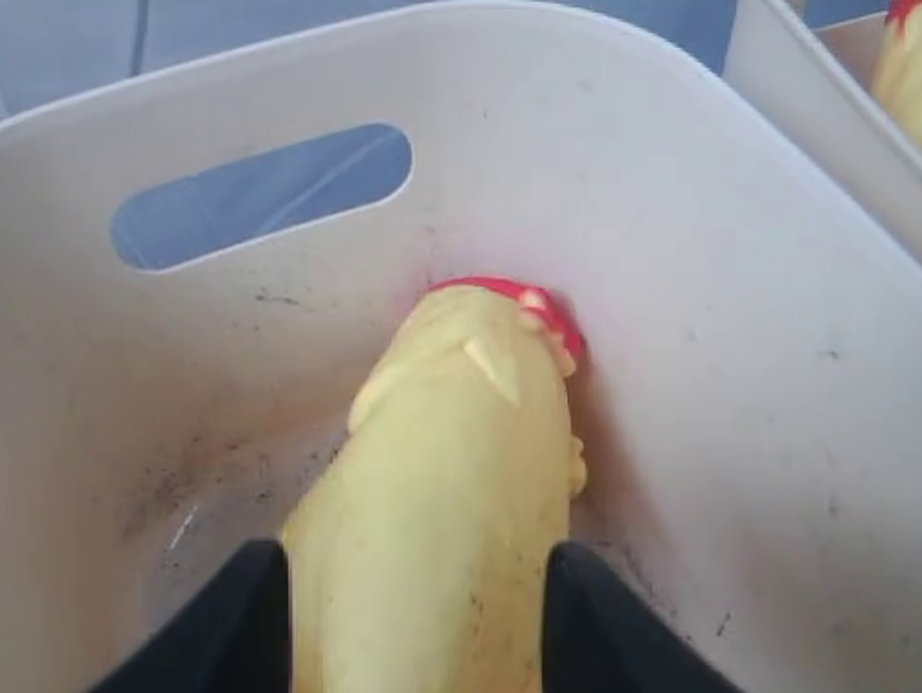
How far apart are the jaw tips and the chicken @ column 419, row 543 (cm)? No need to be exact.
5 cm
